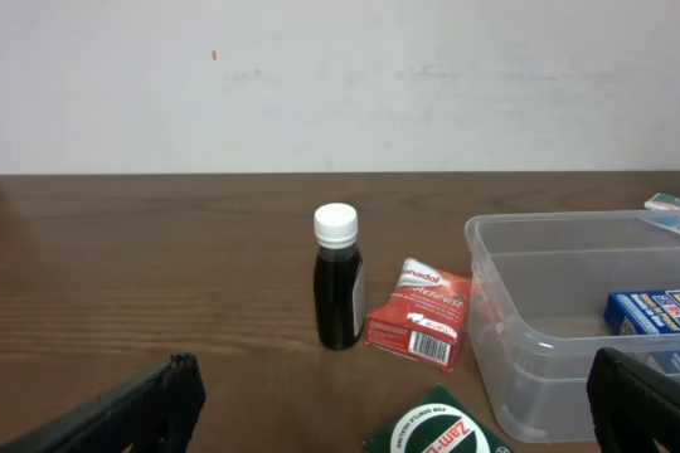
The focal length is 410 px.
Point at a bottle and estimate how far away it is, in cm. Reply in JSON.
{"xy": [339, 288], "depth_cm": 29.0}
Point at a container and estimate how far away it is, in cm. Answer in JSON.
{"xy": [554, 259], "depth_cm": 31.8}
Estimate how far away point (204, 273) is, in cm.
40.8
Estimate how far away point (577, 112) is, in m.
0.576
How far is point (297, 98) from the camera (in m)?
0.558
